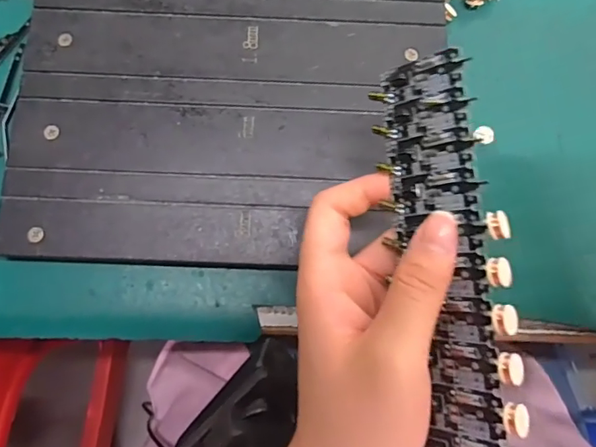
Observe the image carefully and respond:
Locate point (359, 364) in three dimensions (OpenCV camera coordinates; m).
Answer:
(0.020, 0.047, 0.175)

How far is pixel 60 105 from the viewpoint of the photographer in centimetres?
24.5

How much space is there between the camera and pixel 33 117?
243 millimetres

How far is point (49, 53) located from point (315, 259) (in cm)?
18.2

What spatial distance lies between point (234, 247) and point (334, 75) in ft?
0.345

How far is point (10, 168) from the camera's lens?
0.240 m

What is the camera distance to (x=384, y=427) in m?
0.171

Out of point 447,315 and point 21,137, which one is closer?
point 447,315

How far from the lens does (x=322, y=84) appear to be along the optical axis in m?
0.256

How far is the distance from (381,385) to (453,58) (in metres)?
0.123

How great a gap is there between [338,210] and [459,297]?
0.057 meters

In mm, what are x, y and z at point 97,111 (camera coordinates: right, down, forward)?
(-105, -59, 246)

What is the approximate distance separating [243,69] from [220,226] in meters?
0.086

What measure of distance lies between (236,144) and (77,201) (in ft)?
0.276

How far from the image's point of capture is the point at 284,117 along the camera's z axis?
252mm

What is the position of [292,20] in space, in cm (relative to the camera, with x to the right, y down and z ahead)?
(-0.4, -11.3, 26.1)

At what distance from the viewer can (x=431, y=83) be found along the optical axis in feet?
0.641

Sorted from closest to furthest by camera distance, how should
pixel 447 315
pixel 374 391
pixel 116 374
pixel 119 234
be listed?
pixel 374 391 < pixel 447 315 < pixel 119 234 < pixel 116 374

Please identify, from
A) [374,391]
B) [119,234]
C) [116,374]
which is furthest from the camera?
[116,374]

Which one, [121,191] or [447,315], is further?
[121,191]

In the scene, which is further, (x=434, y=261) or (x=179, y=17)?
(x=179, y=17)

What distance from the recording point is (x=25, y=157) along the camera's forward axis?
242 mm

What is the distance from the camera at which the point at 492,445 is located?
0.180 metres
